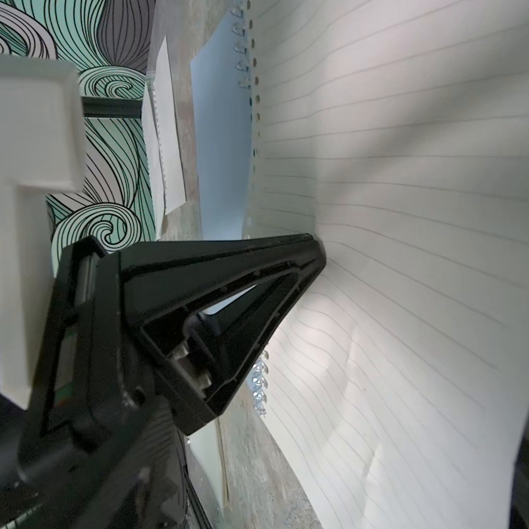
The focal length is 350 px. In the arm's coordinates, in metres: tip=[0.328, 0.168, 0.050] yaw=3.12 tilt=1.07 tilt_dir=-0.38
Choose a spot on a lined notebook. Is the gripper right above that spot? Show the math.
Lined notebook: at (435, 22)
Spot straight below the gripper: (427, 369)
Gap right in the picture ≈ 0.002 m
Gap up in the picture ≈ 0.099 m
Picture right, in the arm's axes = (cos(yaw), sin(yaw)) = (cos(3.12), sin(3.12)) = (-1.000, 0.022)
Picture up, in the arm's axes = (-sin(yaw), cos(yaw)) = (-0.022, -1.000)
Move = gap right * picture right + gap up * picture up = 0.002 * (-1.000, 0.022) + 0.099 * (-0.022, -1.000) = (-0.004, -0.099) m
New position = tip + move = (0.328, 0.168) + (-0.004, -0.099) = (0.324, 0.069) m
Distance to move = sqrt((-0.004)^2 + (-0.099)^2) = 0.099 m
Lined up (within 0.02 m)? 0.099 >= 0.02, so no
